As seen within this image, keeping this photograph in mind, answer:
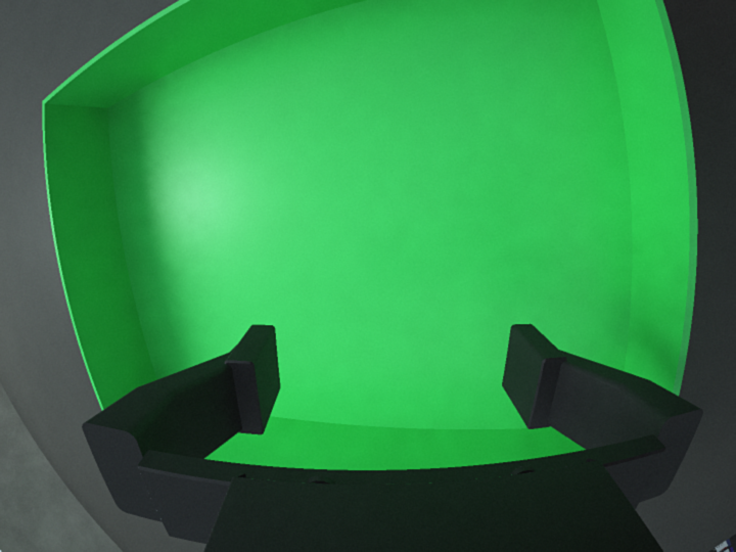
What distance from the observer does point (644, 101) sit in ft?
0.356

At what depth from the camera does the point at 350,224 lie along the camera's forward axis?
0.184m

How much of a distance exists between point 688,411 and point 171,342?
0.919ft

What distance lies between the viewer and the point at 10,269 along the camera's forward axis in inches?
13.00

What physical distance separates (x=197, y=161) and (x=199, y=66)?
58 mm

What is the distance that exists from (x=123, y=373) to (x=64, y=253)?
0.095 metres

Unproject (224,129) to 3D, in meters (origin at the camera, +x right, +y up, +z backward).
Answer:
(-0.080, 0.082, -0.193)

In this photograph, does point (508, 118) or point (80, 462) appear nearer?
point (508, 118)

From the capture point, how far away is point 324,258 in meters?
0.193

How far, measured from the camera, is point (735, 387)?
0.462 feet

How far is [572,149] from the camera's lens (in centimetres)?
14.6

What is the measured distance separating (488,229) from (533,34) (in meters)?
0.094

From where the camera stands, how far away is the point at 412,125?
0.164 m

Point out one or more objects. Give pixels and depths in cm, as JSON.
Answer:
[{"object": "bin", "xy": [378, 212], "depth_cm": 17.9}]

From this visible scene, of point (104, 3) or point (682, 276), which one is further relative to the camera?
point (104, 3)

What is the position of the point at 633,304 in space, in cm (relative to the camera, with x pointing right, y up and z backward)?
(12.3, -1.3, -14.8)

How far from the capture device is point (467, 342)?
0.181 m

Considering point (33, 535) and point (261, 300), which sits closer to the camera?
point (261, 300)
